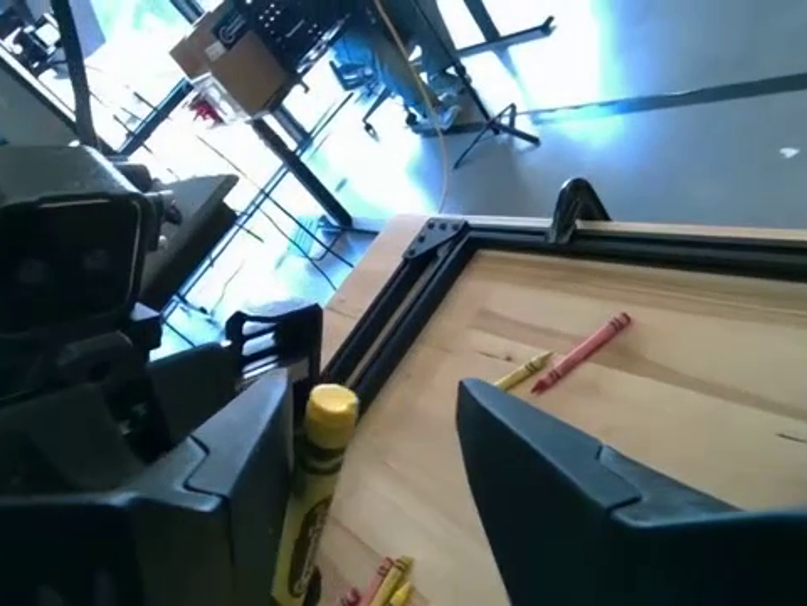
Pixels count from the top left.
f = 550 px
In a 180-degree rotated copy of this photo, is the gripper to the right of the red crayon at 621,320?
Yes
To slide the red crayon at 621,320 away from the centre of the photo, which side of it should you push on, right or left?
Left
